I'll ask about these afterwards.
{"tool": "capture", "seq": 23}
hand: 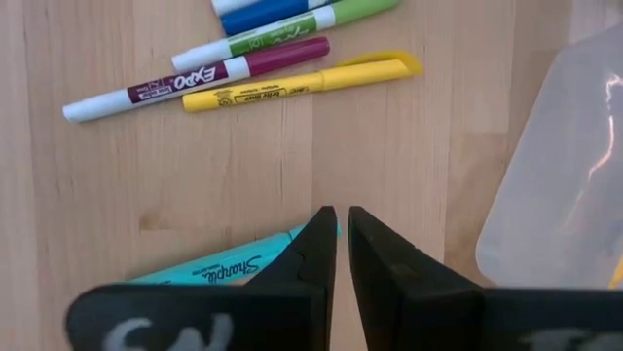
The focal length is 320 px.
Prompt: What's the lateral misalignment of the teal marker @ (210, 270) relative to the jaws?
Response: Something like 6.2 centimetres to the left.

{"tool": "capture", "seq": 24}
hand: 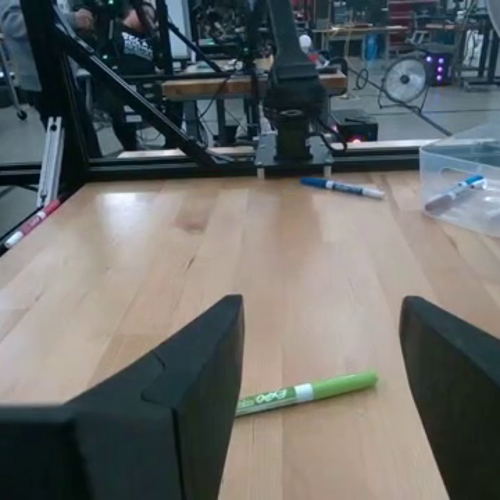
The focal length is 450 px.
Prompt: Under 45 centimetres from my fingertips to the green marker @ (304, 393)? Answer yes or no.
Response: Yes.

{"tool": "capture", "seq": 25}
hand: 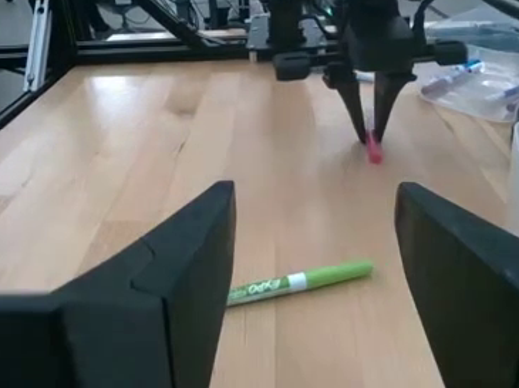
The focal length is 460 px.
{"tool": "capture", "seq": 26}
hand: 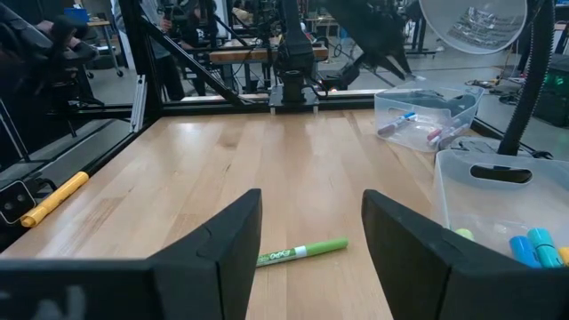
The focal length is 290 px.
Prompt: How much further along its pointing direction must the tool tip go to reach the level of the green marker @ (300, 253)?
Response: I'd say 15.2 centimetres.

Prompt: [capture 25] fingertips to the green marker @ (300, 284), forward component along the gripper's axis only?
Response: 15.2 centimetres or so.

